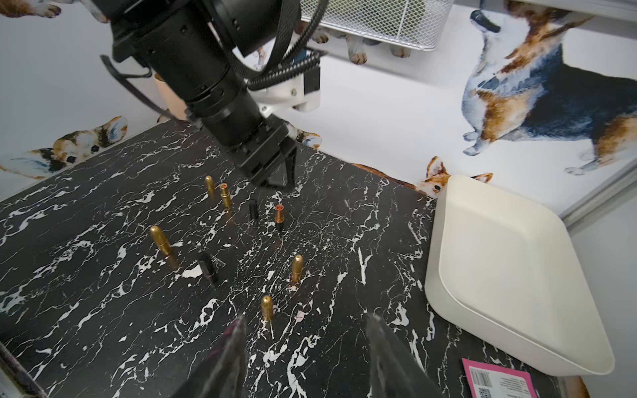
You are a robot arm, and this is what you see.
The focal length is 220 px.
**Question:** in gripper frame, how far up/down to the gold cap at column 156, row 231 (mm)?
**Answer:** 134 down

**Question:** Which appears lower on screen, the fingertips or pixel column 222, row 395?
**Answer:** pixel column 222, row 395

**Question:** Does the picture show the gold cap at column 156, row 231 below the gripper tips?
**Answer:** no

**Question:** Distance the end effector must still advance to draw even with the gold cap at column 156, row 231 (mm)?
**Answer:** 269

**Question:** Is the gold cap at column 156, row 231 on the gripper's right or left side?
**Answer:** left

